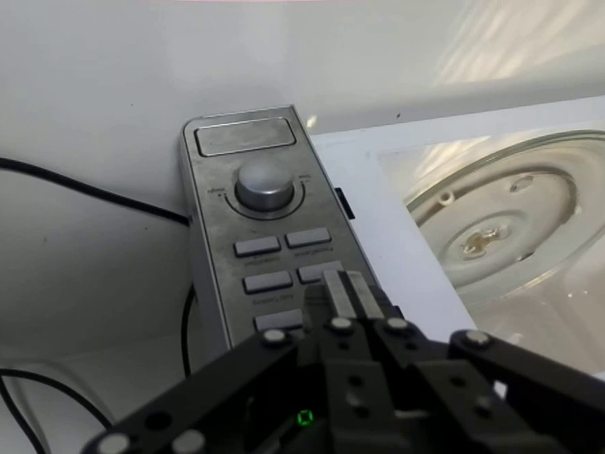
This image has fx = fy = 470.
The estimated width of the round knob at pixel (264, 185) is 3.2 cm.
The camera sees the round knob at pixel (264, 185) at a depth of 25.0 cm.
